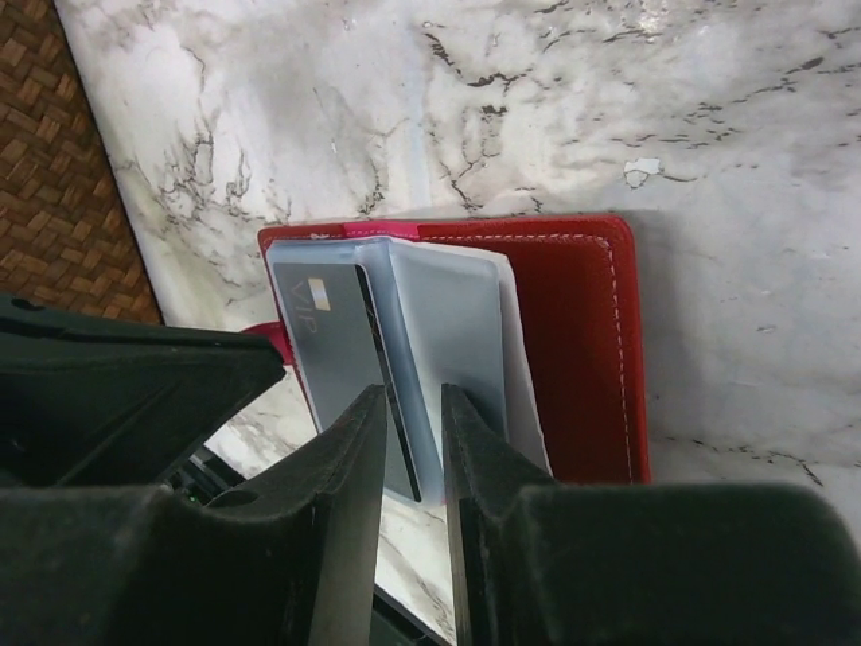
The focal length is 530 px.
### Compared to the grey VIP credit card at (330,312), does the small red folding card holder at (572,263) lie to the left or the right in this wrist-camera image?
right

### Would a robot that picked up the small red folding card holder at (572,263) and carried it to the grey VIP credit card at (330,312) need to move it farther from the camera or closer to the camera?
farther

